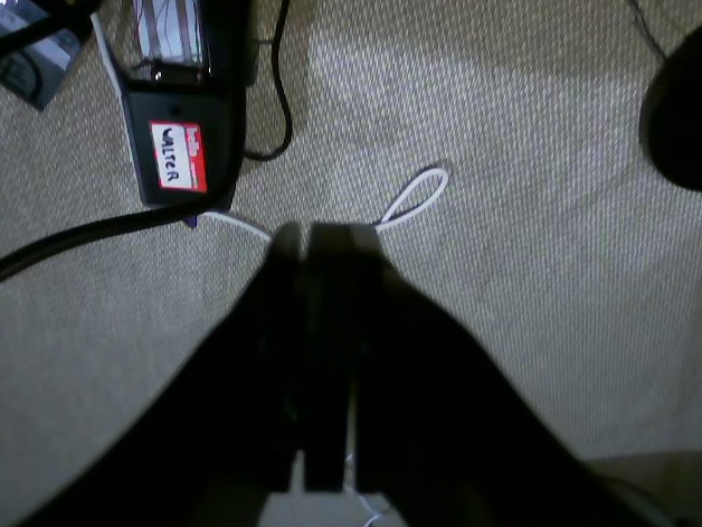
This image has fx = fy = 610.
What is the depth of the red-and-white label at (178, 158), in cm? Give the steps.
Actual size ≈ 5.9 cm
Opposite edges: (176, 122), (180, 190)
Size in the image = sqrt((180 - 176)^2 + (190 - 122)^2) = 68 px
Distance from the camera = focal length * actual size / size in the image = 610 * 5.9 / 68 = 52.9 cm
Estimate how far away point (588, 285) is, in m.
0.664
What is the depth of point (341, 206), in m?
0.600
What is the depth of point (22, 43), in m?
0.482
